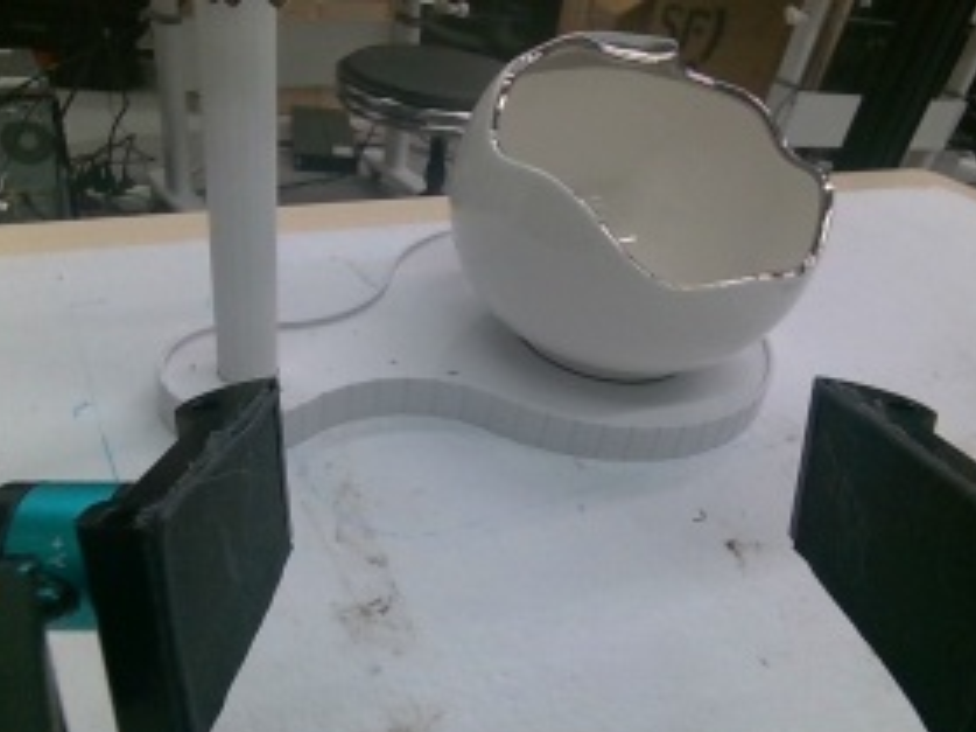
1. Which one's further back, the upright white post or the flat white stand?
The flat white stand
2. Can you estimate how wide the white cracked-egg bowl actually is? Report lengths in cm.
Approximately 12.5 cm
